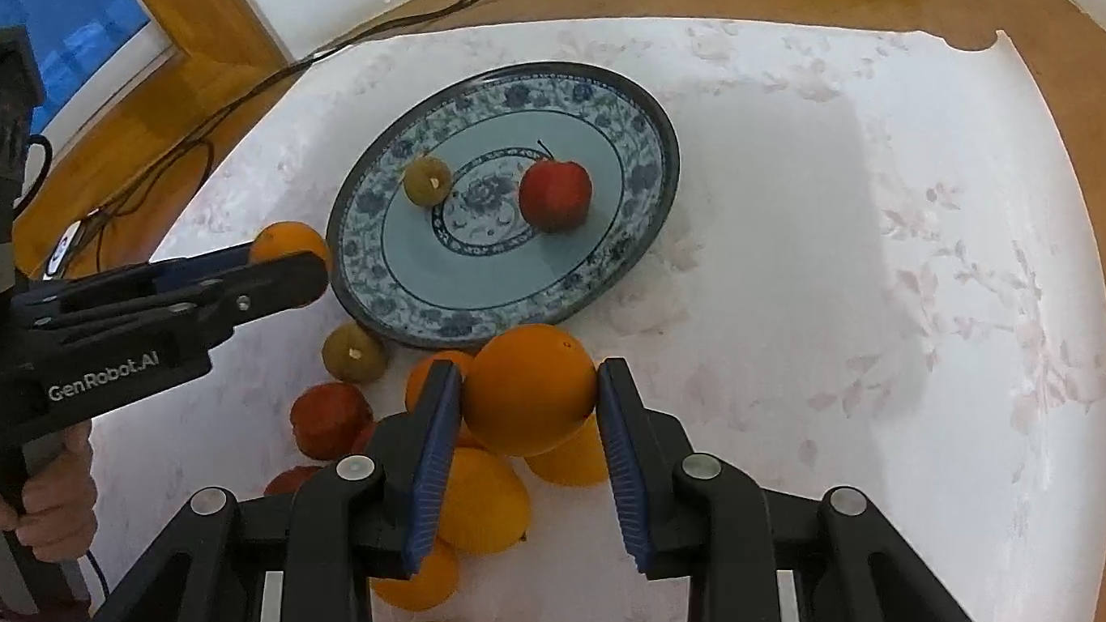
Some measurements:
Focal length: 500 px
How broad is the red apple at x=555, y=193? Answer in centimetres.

Around 2.9 centimetres, I'd say.

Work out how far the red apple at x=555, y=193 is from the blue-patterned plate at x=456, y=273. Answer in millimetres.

Close to 59 millimetres.

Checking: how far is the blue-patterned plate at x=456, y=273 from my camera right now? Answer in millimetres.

Depth: 221 millimetres.

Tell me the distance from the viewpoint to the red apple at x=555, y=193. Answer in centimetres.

It's about 19.6 centimetres away.

